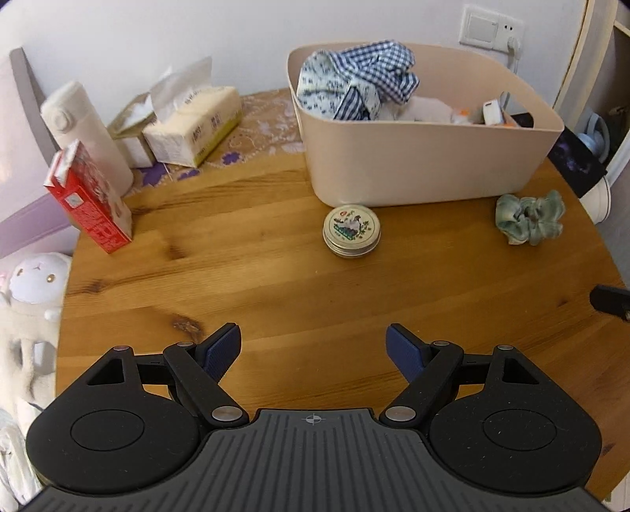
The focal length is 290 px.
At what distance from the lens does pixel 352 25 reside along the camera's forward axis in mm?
372

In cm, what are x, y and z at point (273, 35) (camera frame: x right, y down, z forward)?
(-6.5, -35.5, 36.9)

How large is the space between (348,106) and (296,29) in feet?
0.989

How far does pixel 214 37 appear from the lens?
0.348m

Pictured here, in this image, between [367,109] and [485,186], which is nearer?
[367,109]

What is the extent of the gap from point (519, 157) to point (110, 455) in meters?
0.342

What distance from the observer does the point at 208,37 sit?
1.131ft

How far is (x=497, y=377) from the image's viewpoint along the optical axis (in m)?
0.069

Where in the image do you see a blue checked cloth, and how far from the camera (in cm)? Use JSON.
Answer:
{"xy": [362, 82], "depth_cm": 19.7}

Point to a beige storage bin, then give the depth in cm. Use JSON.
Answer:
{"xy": [425, 166], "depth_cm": 23.4}

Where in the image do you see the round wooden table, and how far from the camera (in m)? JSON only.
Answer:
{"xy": [275, 284], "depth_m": 0.265}

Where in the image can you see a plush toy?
(33, 284)

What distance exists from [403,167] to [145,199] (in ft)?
1.034

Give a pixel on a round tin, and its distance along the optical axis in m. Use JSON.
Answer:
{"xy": [352, 232], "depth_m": 0.265}

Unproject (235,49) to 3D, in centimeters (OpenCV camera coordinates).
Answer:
(-12.7, -33.6, 37.5)

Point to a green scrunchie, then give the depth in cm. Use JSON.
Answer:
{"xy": [529, 217], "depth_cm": 27.3}

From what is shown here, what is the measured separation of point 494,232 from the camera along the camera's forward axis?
28.1cm

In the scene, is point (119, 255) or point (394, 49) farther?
point (119, 255)

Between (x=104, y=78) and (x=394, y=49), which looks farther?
(x=104, y=78)

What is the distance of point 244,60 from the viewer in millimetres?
397

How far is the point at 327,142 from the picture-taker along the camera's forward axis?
21.7 cm

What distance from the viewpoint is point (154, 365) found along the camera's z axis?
0.276 feet

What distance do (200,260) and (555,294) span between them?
38.0cm
